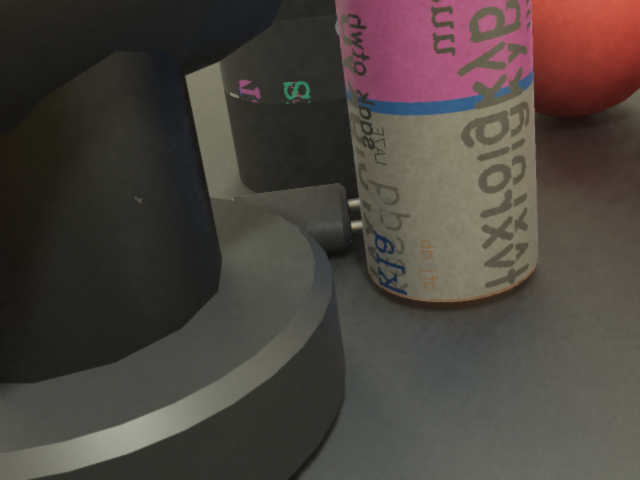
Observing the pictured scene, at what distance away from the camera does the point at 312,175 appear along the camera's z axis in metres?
0.341

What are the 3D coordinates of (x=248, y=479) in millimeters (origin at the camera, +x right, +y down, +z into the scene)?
(-15, 51, 187)

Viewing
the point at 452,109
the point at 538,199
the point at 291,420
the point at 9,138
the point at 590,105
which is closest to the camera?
the point at 9,138

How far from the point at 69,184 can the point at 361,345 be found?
10.5cm

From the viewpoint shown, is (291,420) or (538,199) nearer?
(291,420)

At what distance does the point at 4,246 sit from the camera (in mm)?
175

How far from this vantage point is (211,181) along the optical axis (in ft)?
1.250

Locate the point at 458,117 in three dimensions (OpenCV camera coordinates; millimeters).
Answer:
(36, -32, 232)

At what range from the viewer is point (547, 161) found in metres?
0.352

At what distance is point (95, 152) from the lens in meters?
0.176

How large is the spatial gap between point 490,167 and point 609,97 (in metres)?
0.153

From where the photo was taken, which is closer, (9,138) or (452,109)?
(9,138)

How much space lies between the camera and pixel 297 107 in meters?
0.330

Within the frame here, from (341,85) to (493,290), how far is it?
108 millimetres

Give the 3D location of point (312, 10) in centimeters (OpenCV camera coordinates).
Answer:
(-0.3, -8.1, 31.3)

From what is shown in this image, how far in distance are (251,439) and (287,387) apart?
1.4 cm

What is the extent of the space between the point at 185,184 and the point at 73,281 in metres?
0.034

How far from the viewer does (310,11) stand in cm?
31.3

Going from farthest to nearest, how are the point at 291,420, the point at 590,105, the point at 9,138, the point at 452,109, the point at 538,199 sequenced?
the point at 590,105 → the point at 538,199 → the point at 452,109 → the point at 291,420 → the point at 9,138

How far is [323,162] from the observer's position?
1.109ft

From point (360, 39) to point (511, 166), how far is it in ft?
0.177

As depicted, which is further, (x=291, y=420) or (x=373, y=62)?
(x=373, y=62)

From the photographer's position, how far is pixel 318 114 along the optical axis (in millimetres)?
330
